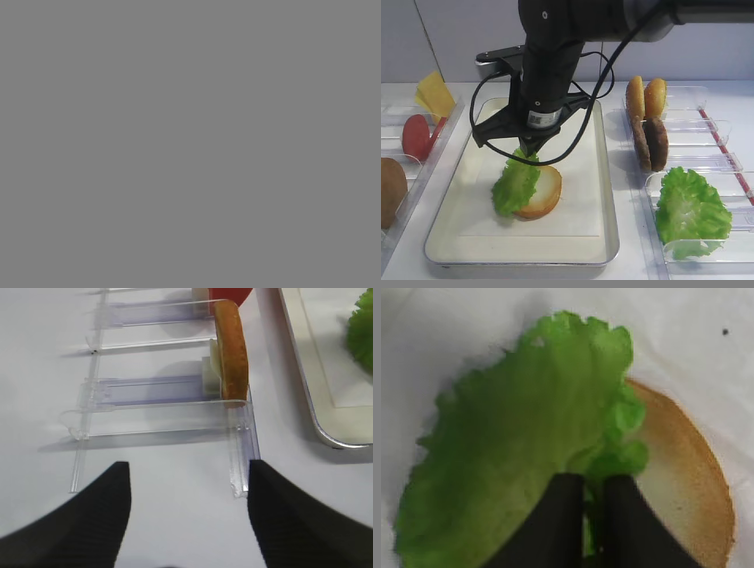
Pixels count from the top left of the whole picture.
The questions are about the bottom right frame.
Depth of the lettuce near x=507, y=442 from the viewer, in inches? Format: JSON
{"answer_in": 6.7}

Depth of point x=632, y=554 from the viewer, in inches? Format: JSON
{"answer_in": 3.4}

Depth of point x=690, y=326 from the viewer, in inches? Format: JSON
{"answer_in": 7.4}

Depth of point x=654, y=488 from the viewer, in inches? Format: JSON
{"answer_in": 7.0}

Depth of point x=657, y=444 from the viewer, in inches? Format: JSON
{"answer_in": 7.0}

Depth of point x=644, y=289 from the viewer, in inches? Format: JSON
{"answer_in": 7.4}

Estimate the distance between the camera and point x=434, y=349. Give it in inches. Format: JSON
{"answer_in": 7.9}

Where along the depth axis is point x=427, y=342, counting from the camera, in inches? Format: JSON
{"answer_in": 7.9}

